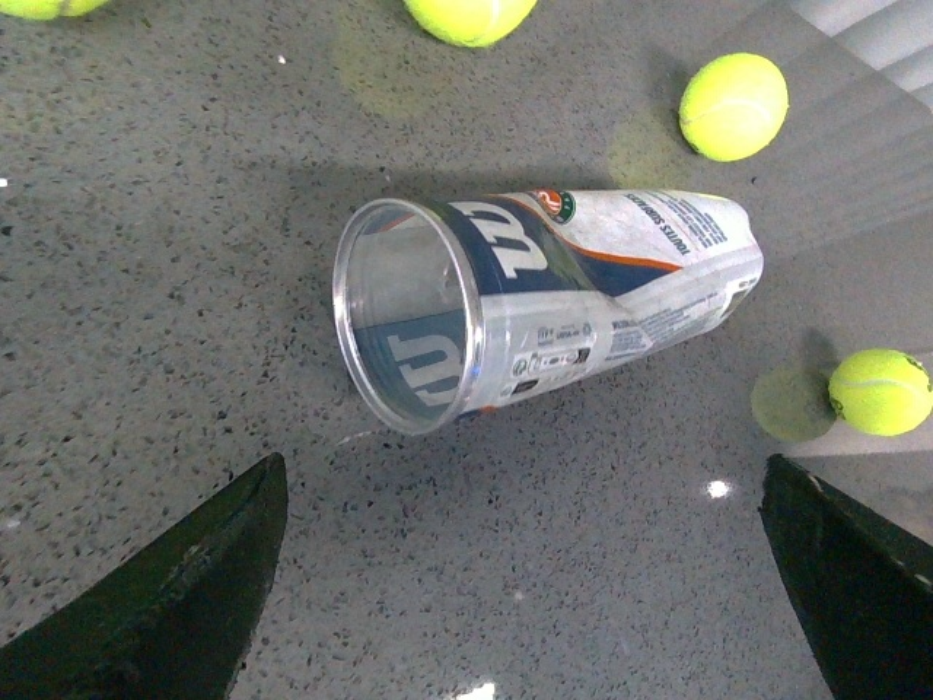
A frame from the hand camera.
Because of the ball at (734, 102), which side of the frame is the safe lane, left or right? left
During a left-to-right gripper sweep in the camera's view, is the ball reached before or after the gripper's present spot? after
